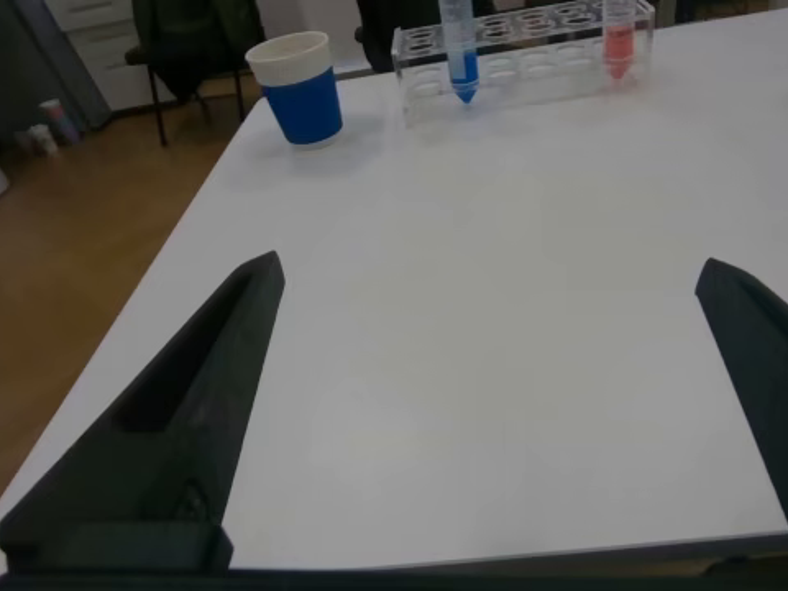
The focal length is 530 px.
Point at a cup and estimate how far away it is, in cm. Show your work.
Location: (291, 63)
Endpoints: (285, 36), (304, 146)
Span in pixels = sqrt((304 - 285)**2 + (146 - 36)**2) = 112 px
Physical span ~ 10.5 cm
Distance = focal length * physical span / span in pixels = 530 * 10.5 / 112 = 49.7 cm
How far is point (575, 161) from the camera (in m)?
0.428
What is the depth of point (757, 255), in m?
0.320
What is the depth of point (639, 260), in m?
0.332
